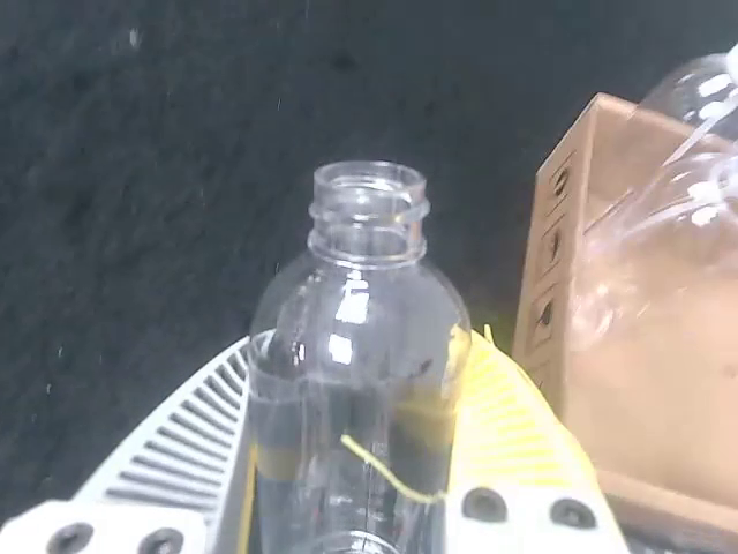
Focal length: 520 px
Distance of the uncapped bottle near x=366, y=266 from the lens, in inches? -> 3.7 inches
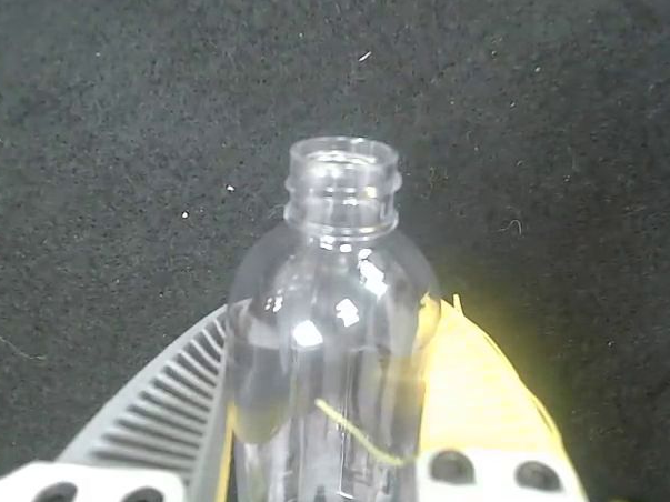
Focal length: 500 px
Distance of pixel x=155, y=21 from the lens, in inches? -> 5.1 inches
